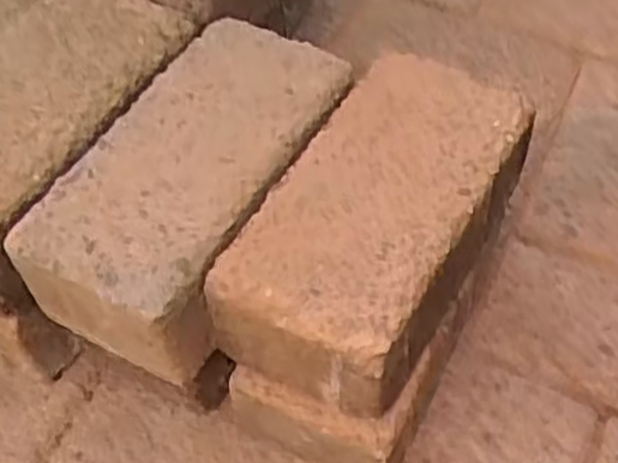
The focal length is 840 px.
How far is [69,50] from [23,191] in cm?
10.8

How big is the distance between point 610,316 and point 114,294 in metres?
0.356

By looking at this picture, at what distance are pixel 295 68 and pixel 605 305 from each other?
0.929ft

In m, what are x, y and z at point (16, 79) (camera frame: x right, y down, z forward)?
(-0.174, -0.090, 0.514)

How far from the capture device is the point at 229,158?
0.477 metres

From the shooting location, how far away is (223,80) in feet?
1.679

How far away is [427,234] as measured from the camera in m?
0.437

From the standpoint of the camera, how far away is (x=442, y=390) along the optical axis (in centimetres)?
55.9

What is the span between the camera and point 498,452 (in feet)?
1.750

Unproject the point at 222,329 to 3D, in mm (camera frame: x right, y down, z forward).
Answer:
(-47, 53, 455)

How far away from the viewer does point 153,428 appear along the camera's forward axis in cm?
55.8

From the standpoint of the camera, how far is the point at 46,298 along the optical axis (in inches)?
19.15

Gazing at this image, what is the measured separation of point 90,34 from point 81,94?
50mm

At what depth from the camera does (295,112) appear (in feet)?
1.618

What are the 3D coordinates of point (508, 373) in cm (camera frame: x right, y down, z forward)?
(13.7, 9.8, 56.5)

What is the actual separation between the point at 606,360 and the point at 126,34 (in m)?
0.385

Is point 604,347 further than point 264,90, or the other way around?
point 604,347

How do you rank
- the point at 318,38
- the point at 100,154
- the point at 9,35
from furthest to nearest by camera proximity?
the point at 318,38, the point at 9,35, the point at 100,154

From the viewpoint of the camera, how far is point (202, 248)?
441mm

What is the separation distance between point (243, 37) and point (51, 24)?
0.123 m

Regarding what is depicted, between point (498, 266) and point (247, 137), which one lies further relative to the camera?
point (498, 266)

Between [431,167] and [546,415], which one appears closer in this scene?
[431,167]

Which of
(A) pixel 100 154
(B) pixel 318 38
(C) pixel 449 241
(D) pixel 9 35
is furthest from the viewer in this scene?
(B) pixel 318 38
